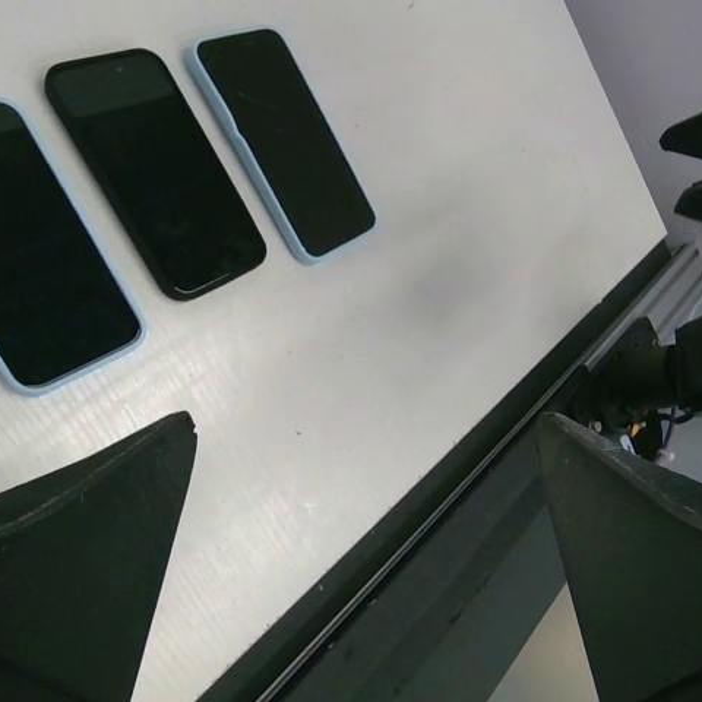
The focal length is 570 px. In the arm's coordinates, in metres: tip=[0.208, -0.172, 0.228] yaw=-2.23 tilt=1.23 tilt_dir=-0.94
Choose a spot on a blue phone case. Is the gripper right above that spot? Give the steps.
Blue phone case: pixel (47, 388)
Going straight down, the gripper lands at: (126, 473)
Gap right in the image ≈ -0.045 m
Gap up in the image ≈ 0.041 m
Image right, in the arm's axes = (cos(yaw), sin(yaw)) = (cos(-2.23), sin(-2.23)) = (-0.612, -0.790)
Image up, in the arm's axes = (-sin(yaw), cos(yaw)) = (0.790, -0.612)
Move = gap right × image right + gap up × image up = -0.045 × (-0.612, -0.790) + 0.041 × (0.790, -0.612) = (0.060, 0.010) m
New position = tip + move = (0.208, -0.172) + (0.060, 0.010) = (0.268, -0.162) m
Length of the move = √(0.060² + 0.010²) = 0.061 m
Lined up (within 0.02 m)? 0.061 ≥ 0.02, so no
